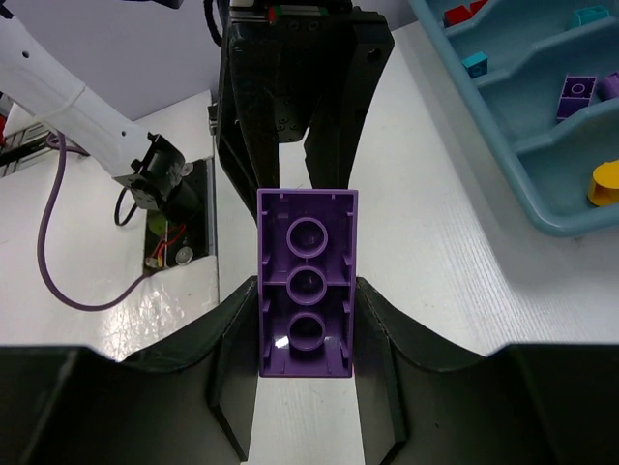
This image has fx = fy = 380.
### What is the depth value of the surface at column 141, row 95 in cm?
It's about 75.3 centimeters away.

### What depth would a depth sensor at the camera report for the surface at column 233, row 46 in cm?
Looks like 16.5 centimeters.

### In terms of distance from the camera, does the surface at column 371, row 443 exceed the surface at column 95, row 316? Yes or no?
no

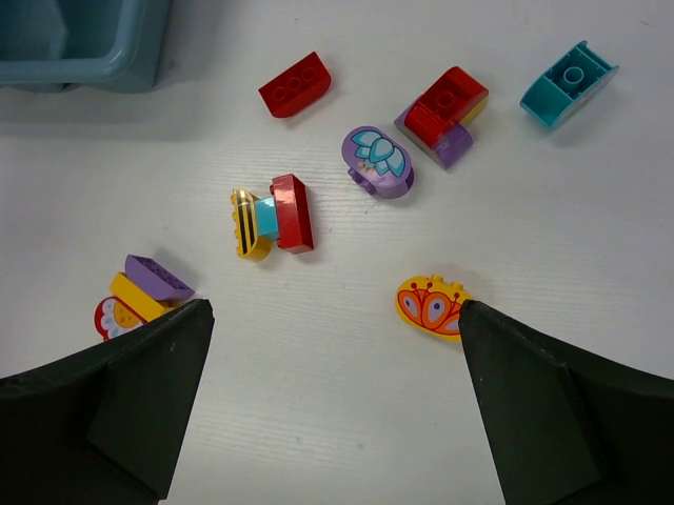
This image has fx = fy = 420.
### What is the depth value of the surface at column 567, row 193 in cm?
It's about 32.1 centimeters away.

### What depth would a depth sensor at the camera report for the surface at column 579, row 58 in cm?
Looks like 29.6 centimeters.

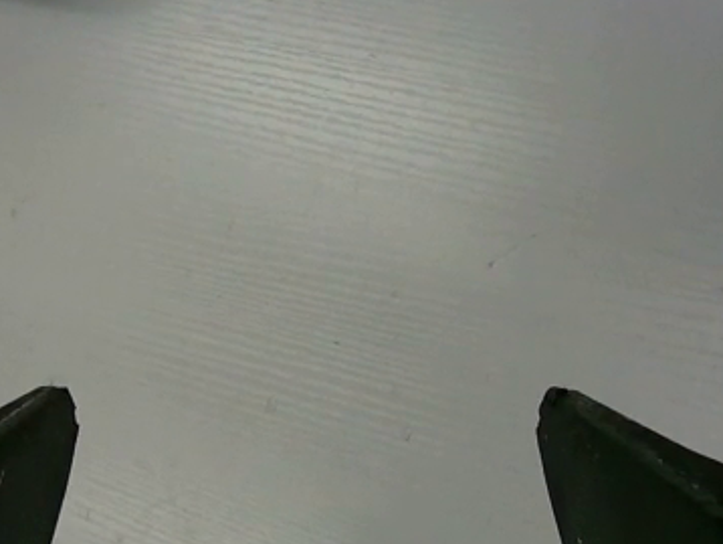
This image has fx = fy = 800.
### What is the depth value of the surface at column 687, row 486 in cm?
It's about 9.5 centimeters away.

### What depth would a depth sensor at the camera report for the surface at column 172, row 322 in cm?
Looks like 31.4 centimeters.

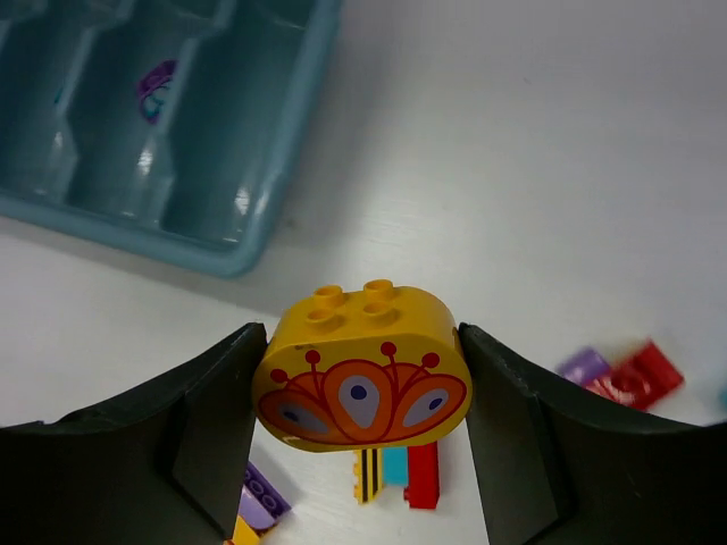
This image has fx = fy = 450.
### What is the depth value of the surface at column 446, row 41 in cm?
It's about 40.9 centimeters away.

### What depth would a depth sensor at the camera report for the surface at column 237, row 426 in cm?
Looks like 11.6 centimeters.

